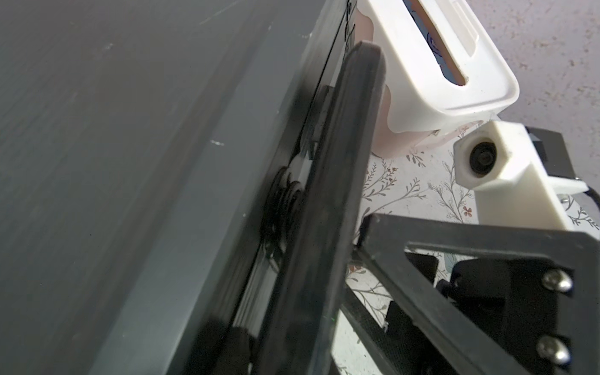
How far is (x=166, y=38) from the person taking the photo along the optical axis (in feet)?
0.273

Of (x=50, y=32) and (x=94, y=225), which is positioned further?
(x=50, y=32)

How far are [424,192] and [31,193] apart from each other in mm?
302

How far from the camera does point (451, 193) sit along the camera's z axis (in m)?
0.310

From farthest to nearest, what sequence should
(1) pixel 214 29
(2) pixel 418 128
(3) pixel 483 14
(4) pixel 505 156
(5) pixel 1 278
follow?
(3) pixel 483 14, (2) pixel 418 128, (4) pixel 505 156, (1) pixel 214 29, (5) pixel 1 278

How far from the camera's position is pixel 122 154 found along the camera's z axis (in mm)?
66

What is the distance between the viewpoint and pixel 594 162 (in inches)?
15.60

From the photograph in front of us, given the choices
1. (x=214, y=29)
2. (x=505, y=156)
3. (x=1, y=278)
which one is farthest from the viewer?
(x=505, y=156)

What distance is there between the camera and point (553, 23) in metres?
0.362

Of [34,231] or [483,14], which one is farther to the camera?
[483,14]

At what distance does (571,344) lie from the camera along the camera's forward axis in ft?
0.276

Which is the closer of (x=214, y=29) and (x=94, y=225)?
(x=94, y=225)

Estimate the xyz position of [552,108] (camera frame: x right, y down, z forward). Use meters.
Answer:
(0.334, -0.099, 0.403)

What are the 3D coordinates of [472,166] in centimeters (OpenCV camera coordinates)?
(9.5, -1.1, 16.7)

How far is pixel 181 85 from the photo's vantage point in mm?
75

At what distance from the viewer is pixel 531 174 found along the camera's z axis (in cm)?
14.9

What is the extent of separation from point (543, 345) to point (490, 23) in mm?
451

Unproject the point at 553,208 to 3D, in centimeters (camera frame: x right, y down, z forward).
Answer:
(11.6, 0.9, 14.1)

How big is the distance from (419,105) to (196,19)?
7.95 inches

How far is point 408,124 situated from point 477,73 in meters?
0.091

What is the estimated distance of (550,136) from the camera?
157 millimetres

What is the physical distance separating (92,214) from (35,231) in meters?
0.013
